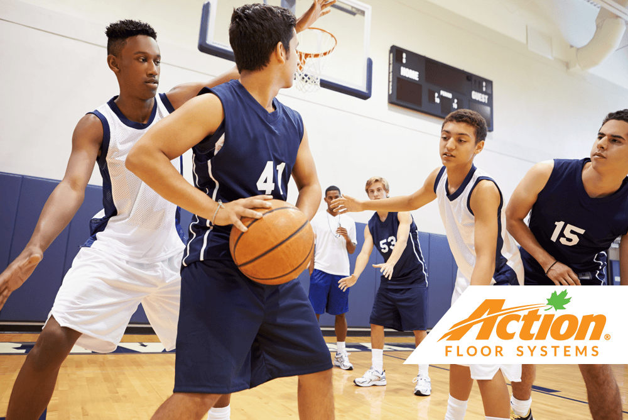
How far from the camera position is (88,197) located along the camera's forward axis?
5867 millimetres

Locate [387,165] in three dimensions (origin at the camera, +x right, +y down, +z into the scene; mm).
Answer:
(1411, -859, 8297)

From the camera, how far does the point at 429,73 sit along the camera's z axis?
8602 millimetres

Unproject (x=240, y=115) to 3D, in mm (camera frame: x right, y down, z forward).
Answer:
(-237, -306, 1402)

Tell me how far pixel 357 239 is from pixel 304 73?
133 inches

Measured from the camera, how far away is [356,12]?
6.11 meters

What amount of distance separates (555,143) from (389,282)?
8.46 metres

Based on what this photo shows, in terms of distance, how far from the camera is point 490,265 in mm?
2084

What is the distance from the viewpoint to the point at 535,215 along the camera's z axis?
2.48m

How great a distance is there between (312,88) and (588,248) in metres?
5.20

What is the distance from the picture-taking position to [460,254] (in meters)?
2.45

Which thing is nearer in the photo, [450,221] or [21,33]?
[450,221]

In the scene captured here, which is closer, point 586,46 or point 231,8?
point 231,8

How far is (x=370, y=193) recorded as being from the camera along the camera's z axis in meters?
4.49

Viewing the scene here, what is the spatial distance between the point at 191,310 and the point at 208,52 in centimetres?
391

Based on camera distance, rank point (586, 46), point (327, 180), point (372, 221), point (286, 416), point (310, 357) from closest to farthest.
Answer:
point (310, 357), point (286, 416), point (372, 221), point (327, 180), point (586, 46)

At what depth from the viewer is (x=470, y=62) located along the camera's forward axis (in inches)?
369

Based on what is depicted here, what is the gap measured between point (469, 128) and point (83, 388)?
3.24m

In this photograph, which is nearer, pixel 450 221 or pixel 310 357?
pixel 310 357

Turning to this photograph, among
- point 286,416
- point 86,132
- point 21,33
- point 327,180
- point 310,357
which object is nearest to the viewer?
point 310,357

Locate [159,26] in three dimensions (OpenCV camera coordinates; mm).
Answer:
(-2339, -2776, 6555)

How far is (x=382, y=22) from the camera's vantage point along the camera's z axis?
827cm

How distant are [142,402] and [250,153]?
2404 mm
